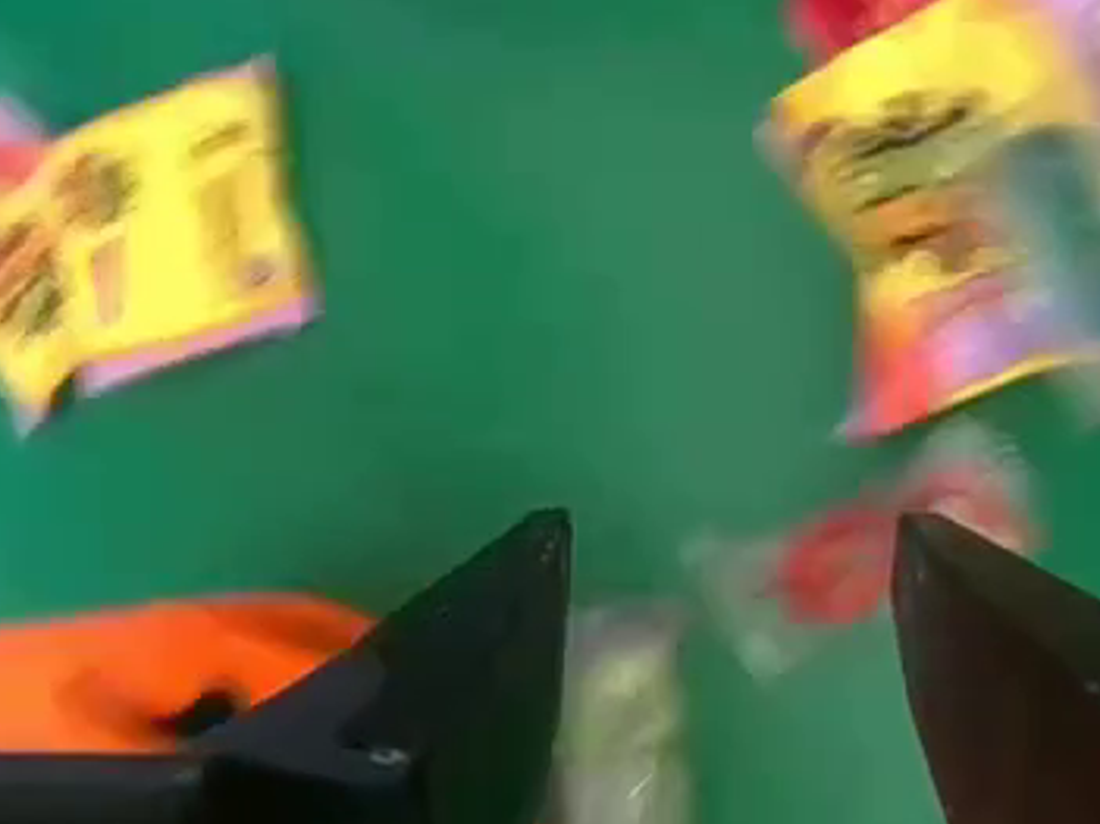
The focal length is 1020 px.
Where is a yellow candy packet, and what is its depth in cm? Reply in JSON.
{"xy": [891, 130], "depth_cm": 20.8}
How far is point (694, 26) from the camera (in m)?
0.238
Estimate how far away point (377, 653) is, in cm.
7.3
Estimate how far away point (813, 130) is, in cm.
21.8
